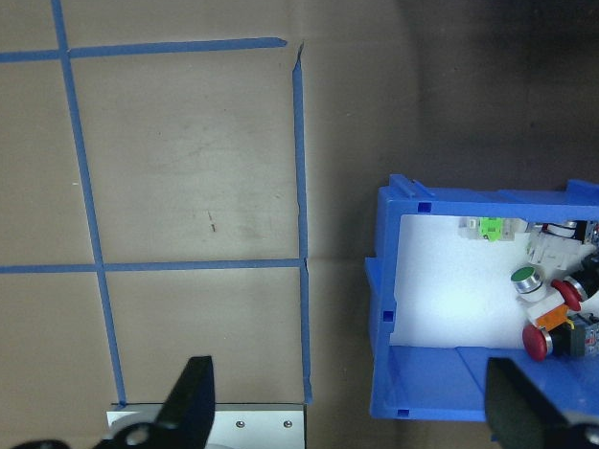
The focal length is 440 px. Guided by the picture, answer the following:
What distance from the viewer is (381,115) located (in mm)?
462

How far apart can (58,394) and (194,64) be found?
1.480 ft

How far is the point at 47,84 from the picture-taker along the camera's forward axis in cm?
47.0

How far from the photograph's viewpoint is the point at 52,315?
0.55 meters

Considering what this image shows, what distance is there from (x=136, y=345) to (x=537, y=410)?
1.715 feet

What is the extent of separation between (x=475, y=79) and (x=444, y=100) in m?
0.04

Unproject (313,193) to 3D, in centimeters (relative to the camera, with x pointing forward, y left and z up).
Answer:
(48.8, -1.6, 3.4)

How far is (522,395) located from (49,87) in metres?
0.52

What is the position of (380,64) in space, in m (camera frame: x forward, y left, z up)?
(0.449, -0.083, 0.162)

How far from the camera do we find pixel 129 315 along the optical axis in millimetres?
539

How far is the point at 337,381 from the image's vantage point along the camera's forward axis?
0.55m

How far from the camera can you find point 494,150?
0.47 m

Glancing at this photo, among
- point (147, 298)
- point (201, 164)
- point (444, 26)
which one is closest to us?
point (444, 26)

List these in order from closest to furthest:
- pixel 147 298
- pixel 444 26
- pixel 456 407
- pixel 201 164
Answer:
pixel 456 407 → pixel 444 26 → pixel 201 164 → pixel 147 298

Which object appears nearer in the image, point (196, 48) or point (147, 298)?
point (196, 48)

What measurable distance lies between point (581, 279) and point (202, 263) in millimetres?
407

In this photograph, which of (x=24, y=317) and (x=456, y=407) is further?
(x=24, y=317)

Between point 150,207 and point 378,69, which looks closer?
point 378,69

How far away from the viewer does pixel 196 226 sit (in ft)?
1.66

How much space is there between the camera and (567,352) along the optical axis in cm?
46.6

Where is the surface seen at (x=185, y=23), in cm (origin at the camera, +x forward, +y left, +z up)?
(44.8, 11.5, 20.3)

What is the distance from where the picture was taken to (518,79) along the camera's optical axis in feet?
1.46

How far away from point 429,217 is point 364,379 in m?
0.22
